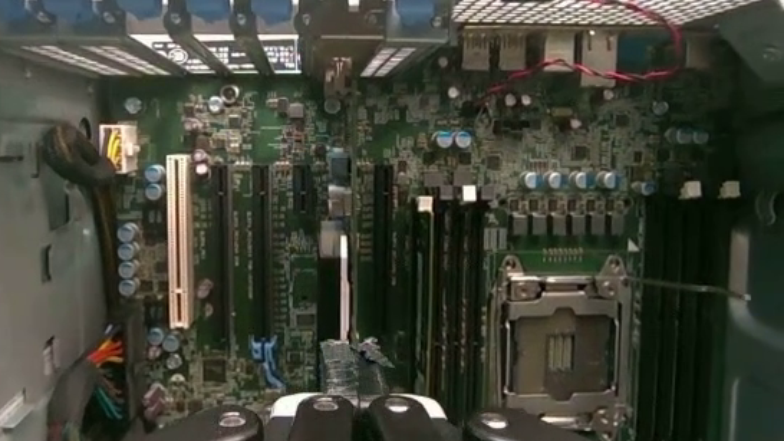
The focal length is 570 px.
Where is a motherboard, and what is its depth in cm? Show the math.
Pixel: (417, 213)
Opposite edges: (119, 221), (646, 249)
Size in the image = √((646 - 119)² + (249 - 221)²) = 528 px
Real size ≈ 27.5 cm
Depth = focal length × real size / size in the image = 570 × 27.5 / 528 = 29.7 cm
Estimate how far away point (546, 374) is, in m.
0.297
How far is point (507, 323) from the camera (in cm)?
29.3
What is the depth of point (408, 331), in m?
0.293
